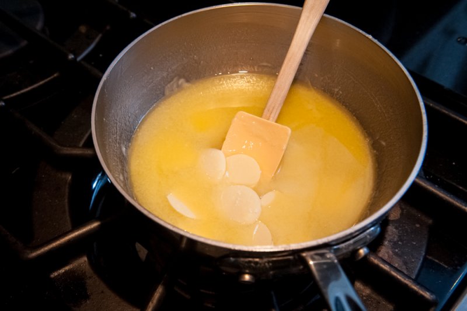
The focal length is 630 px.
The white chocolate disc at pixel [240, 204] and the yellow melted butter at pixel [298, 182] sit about 5 cm from each other.
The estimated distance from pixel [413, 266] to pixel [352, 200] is 6 cm.
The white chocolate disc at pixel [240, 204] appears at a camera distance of 40 cm.
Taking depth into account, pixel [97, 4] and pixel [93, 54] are 4 cm apart.
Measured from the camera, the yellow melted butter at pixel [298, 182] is 42 cm away.
